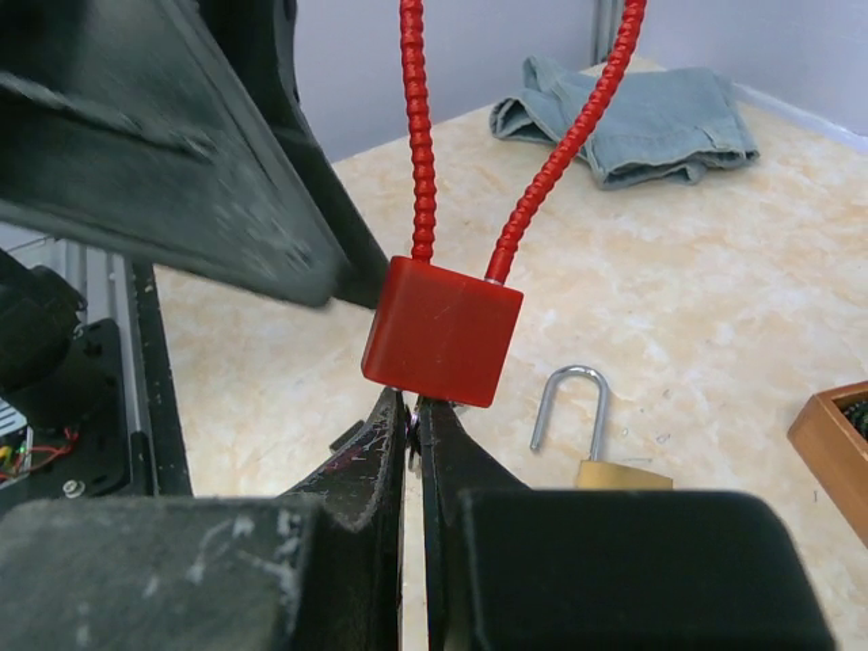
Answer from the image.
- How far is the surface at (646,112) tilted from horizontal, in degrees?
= 7
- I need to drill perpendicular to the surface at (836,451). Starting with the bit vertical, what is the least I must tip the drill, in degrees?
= 90
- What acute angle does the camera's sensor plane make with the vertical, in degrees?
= 47
